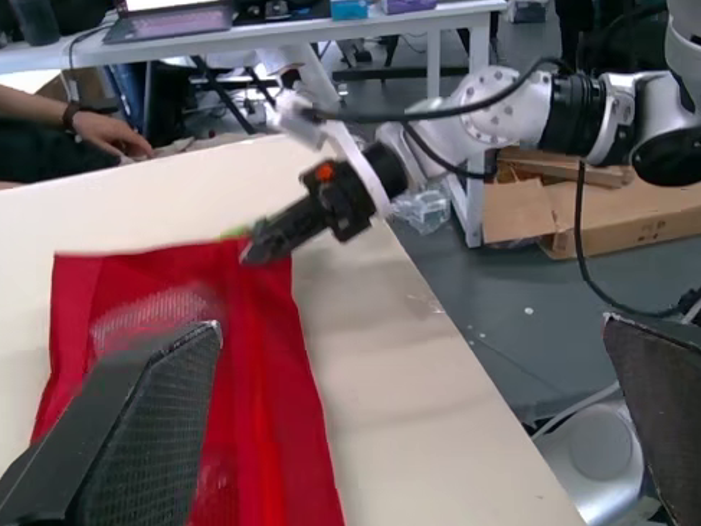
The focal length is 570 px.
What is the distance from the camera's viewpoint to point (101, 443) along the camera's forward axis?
0.203ft

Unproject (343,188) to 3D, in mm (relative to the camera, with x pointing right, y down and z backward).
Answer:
(-5, -53, -410)

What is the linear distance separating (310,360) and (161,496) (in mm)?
313

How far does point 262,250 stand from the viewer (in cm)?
41.7

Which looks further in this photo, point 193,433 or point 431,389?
point 431,389

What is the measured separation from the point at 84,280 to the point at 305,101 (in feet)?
0.696

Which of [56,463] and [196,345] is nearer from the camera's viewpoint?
[56,463]

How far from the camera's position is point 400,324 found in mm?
407

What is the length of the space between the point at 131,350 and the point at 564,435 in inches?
18.60

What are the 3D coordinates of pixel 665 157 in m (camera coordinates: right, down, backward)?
(0.224, -0.075, -0.397)

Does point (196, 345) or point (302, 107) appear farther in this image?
point (302, 107)

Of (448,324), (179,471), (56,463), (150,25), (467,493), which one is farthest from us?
(150,25)

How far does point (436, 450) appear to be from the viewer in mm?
320

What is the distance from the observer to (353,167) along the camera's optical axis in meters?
0.410

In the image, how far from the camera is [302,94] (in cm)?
42.8

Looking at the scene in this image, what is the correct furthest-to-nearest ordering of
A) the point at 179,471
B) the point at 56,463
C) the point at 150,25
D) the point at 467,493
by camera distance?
the point at 150,25 → the point at 467,493 → the point at 179,471 → the point at 56,463

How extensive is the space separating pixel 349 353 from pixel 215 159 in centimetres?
36.4

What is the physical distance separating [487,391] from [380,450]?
0.264 ft

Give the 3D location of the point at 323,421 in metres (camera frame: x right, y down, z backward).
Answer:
(-0.016, 0.095, -0.335)

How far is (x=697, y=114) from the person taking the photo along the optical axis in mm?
374

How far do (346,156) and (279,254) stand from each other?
8.7 cm

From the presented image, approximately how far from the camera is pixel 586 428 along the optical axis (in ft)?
1.511

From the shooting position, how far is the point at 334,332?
0.405 metres
